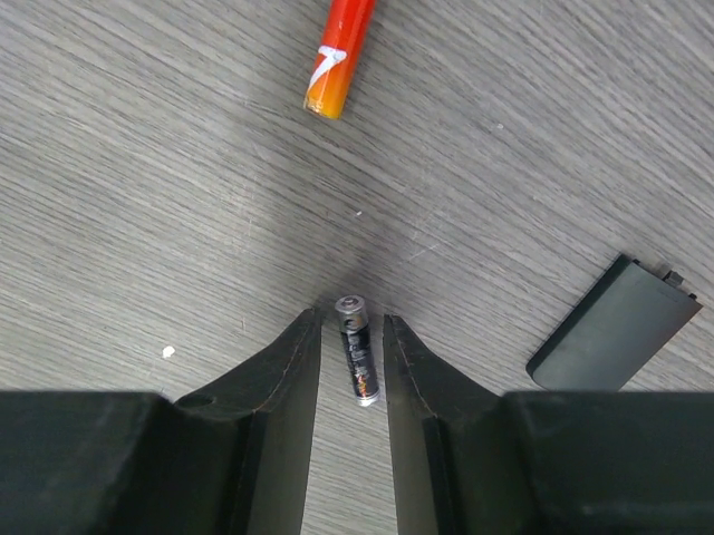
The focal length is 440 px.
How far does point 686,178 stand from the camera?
138mm

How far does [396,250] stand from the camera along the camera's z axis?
0.468 feet

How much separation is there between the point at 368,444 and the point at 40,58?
168 millimetres

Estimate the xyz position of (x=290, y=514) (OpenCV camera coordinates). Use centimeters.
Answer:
(-1.3, 4.9, 8.5)

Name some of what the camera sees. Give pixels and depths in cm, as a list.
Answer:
- small dark battery (358, 366): 15.4 cm
- orange battery (341, 49): 10.8 cm

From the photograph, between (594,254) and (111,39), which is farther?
(594,254)

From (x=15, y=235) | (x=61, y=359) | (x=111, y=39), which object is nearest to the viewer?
(x=111, y=39)

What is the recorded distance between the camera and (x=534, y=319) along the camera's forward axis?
0.158m

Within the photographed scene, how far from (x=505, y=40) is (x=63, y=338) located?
16.9 cm

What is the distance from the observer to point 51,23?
0.110 m

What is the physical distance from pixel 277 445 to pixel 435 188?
91 millimetres

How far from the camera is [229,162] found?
0.127 meters

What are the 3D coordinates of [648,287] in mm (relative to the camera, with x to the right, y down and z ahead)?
(99, 7, 148)

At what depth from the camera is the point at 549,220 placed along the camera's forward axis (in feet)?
0.463

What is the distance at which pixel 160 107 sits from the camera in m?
0.120

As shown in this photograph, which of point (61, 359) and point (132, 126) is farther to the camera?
point (61, 359)

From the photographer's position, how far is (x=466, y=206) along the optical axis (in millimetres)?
137

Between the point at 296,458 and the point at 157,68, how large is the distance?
0.343 ft
